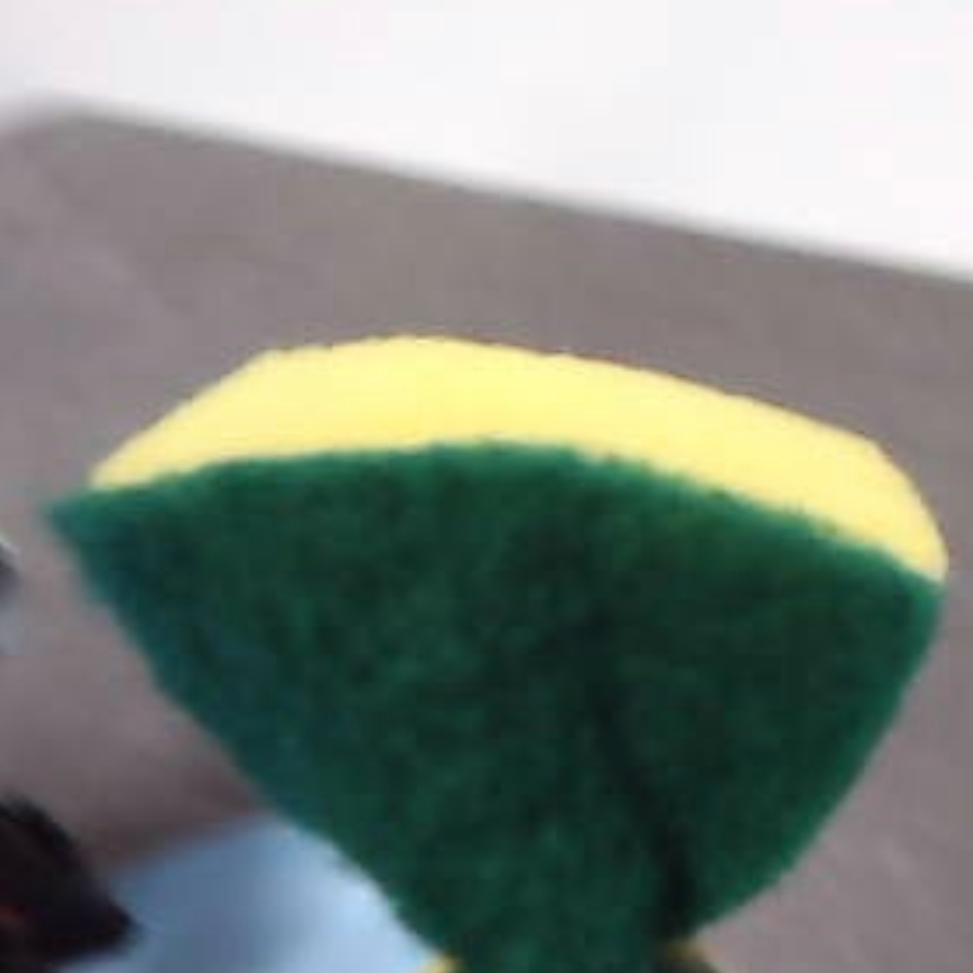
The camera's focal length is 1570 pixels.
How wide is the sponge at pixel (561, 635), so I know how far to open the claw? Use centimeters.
Roughly 5.1 centimeters.
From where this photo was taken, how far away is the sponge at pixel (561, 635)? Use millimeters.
Roughly 102 millimeters.
